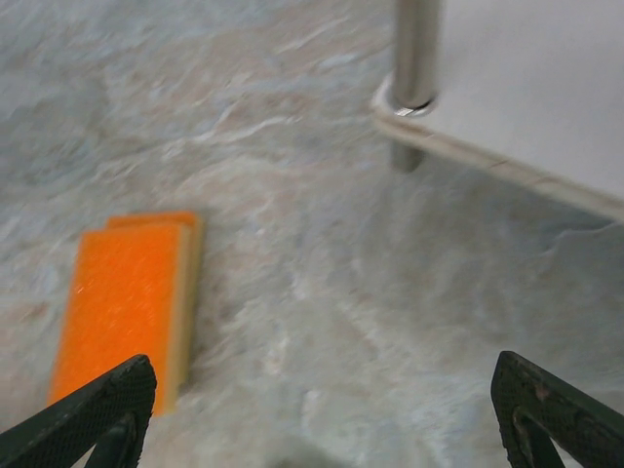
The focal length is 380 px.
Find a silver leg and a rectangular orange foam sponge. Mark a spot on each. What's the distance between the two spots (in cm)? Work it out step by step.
Silver leg: at (416, 15), depth ≈ 16.7 cm
Rectangular orange foam sponge: at (124, 314), depth ≈ 22.1 cm
Offset in the image plane ≈ 21.2 cm
Depth offset = 22.1 - 16.7 = 5.4 cm
Distance = sqrt(offset in the image plane^2 + depth offset^2) = sqrt(21.2^2 + 5.4^2) = 21.9 cm
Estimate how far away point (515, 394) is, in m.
0.084
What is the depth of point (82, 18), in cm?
41.1
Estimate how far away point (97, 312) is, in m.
0.225
